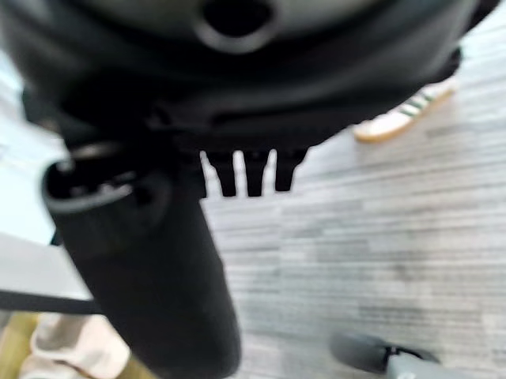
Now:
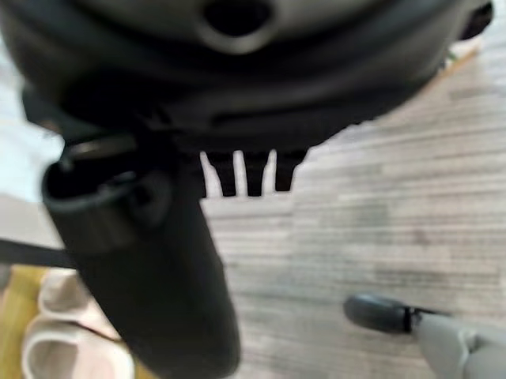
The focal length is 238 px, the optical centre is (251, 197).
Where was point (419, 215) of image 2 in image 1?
[400, 251]
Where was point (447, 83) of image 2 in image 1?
[424, 122]
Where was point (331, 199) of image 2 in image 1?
[316, 233]
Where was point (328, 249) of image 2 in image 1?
[314, 284]
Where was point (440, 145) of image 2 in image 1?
[417, 181]
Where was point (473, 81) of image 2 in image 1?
[447, 119]
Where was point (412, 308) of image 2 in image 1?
[393, 347]
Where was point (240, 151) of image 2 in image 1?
on the gripper
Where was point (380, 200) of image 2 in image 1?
[362, 235]
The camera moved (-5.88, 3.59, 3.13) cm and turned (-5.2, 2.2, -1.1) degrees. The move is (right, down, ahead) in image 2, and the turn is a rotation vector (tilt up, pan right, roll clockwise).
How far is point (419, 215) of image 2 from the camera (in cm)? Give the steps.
Match in image 1: (400, 251)
Lens distortion: small
Corrected for the turn = (400, 251) rotated by (5.2, -2.2, 1.1) degrees = (384, 230)
Disparity in x = 384 - 419 = -35 px
Pixels from centre = 384 - 251 = 133 px
Depth = (focal length * move right - pixels from centre * move ahead) / disparity = (238 * (-5.88) - 133 * 3.13) / (-35) = (-1399.44 - 416.29) / (-35) = -1815.73 / (-35) = 51.9 cm
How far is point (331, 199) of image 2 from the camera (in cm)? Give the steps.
Match in image 1: (316, 233)
Lens distortion: small
Corrected for the turn = (316, 233) rotated by (5.2, -2.2, 1.1) degrees = (305, 212)
Disparity in x = 305 - 331 = -26 px
Pixels from centre = 305 - 251 = 54 px
Depth = (focal length * move right - pixels from centre * move ahead) / disparity = (238 * (-5.88) - 54 * 3.13) / (-26) = (-1399.44 - 169.02) / (-26) = -1568.46 / (-26) = 60.3 cm
